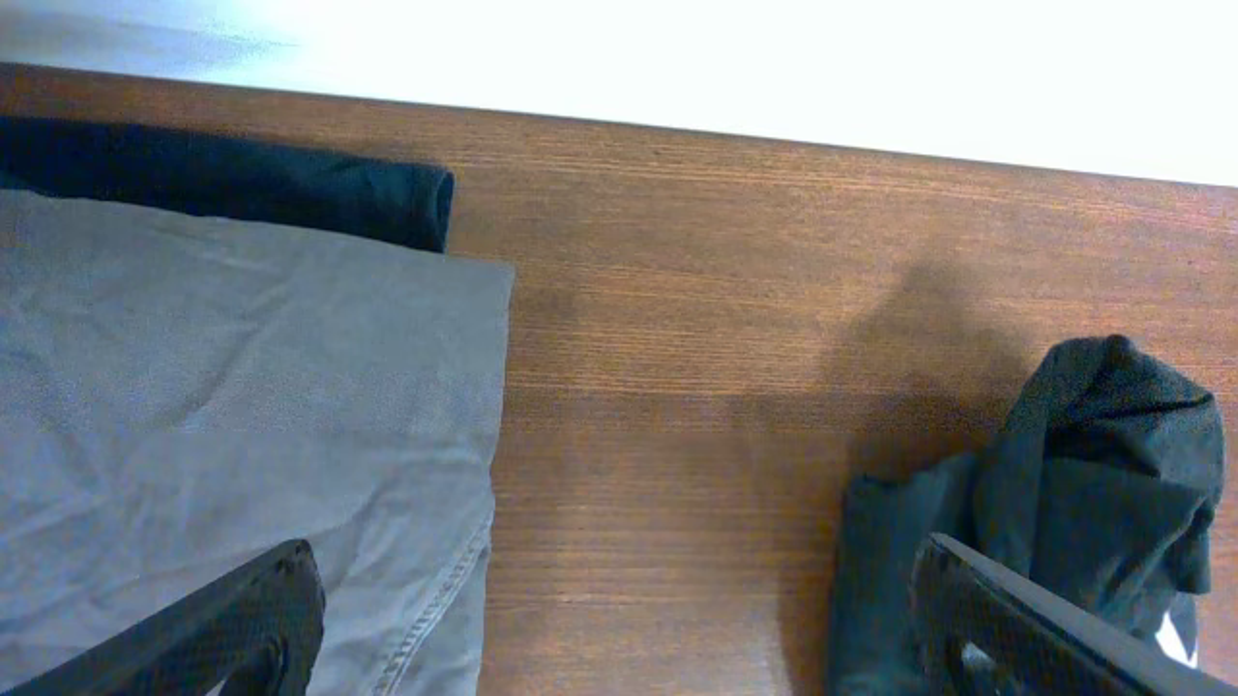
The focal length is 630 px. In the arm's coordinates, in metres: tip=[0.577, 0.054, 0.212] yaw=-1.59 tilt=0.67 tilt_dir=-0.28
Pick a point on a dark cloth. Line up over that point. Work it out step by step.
Dark cloth: pixel (1086, 499)
Spot straight below the gripper: (527, 501)
Error right in the picture ≈ 0.256 m
Error up in the picture ≈ 0.003 m
Picture right, in the arm's axes = (cos(yaw), sin(yaw)) = (cos(-1.59), sin(-1.59)) = (-0.019, -1.000)
Picture up, in the arm's axes = (-sin(yaw), cos(yaw)) = (1.000, -0.019)
Move = error right · picture right + error up · picture up = 0.256 · (-0.019, -1.000) + 0.003 · (1.000, -0.019) = (-0.002, -0.256) m
Target = tip + move = (0.577, 0.054) + (-0.002, -0.256) = (0.575, -0.202) m
Length of the move = √((-0.002)² + (-0.256)²) = 0.256 m
Lined up before the move (within 0.02 m)? 0.256 ≥ 0.02, so no
